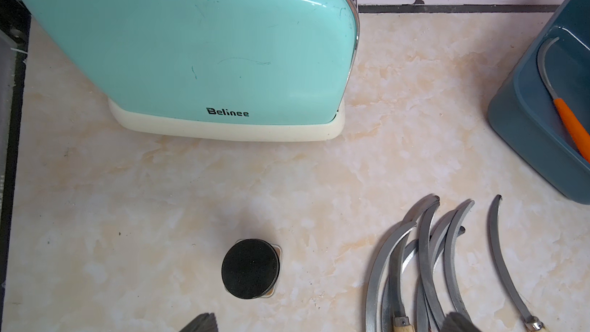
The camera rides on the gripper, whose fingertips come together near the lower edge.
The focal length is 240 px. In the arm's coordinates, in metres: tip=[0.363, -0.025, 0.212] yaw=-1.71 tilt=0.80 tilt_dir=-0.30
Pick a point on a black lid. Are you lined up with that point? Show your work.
Black lid: at (250, 267)
Where the gripper would land, going straight down: (300, 293)
Gap right in the image ≈ -0.044 m
Gap up in the image ≈ 0.025 m
Image right, in the arm's axes = (cos(yaw), sin(yaw)) = (cos(-1.71), sin(-1.71)) = (-0.139, -0.990)
Image up, in the arm's axes = (-sin(yaw), cos(yaw)) = (0.990, -0.139)
Move = gap right * image right + gap up * image up = -0.044 * (-0.139, -0.990) + 0.025 * (0.990, -0.139) = (0.031, 0.040) m
Goal = tip + move = (0.363, -0.025) + (0.031, 0.040) = (0.394, 0.015) m
Length of the move = sqrt(0.031^2 + 0.040^2) = 0.051 m
Lined up (within 0.02 m)? 0.051 >= 0.02, so no
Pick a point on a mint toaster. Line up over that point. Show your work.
Mint toaster: at (229, 62)
Where the gripper would land, going straight down: (300, 293)
Gap right in the image ≈ -0.070 m
Gap up in the image ≈ 0.176 m
Image right, in the arm's axes = (cos(yaw), sin(yaw)) = (cos(-1.71), sin(-1.71)) = (-0.139, -0.990)
Image up, in the arm's axes = (-sin(yaw), cos(yaw)) = (0.990, -0.139)
Move = gap right * image right + gap up * image up = -0.070 * (-0.139, -0.990) + 0.176 * (0.990, -0.139) = (0.184, 0.045) m
Goal = tip + move = (0.363, -0.025) + (0.184, 0.045) = (0.547, 0.020) m
Length of the move = sqrt(0.184^2 + 0.045^2) = 0.189 m
Lined up to begin with (within 0.02 m)? 0.189 >= 0.02, so no
